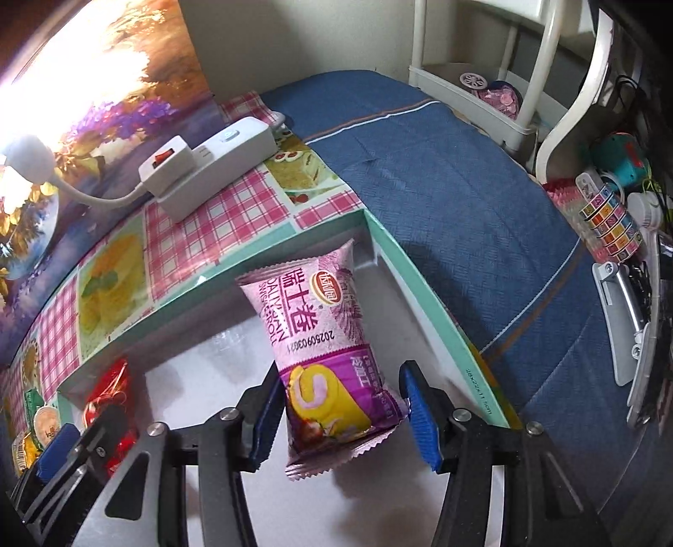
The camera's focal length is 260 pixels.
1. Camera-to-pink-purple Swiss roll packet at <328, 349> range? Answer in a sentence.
The depth is 10.0cm.
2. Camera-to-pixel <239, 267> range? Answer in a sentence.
The depth is 13.1cm.
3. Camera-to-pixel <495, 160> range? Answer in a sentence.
The depth is 19.3cm.
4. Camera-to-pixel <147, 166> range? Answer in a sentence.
The depth is 14.6cm.
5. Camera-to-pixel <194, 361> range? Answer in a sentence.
The depth is 14.1cm.
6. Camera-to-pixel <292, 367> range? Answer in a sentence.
The depth is 9.9cm.
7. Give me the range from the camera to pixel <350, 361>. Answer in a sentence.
I'd say 10.0cm.
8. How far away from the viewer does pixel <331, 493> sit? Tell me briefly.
About 10.9cm.
